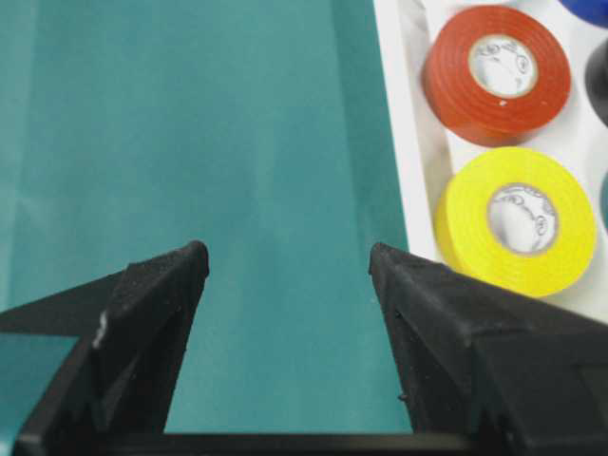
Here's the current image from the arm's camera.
Input: I wonder if the surface at (369, 114) is further away from the camera than the surface at (428, 270).
Output: Yes
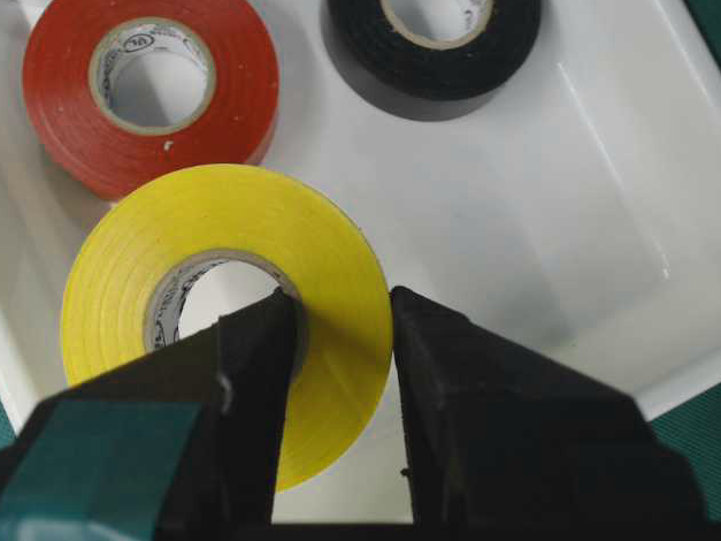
Input: I wonder if the surface at (559, 193) is further away from the camera than the surface at (320, 259).
Output: Yes
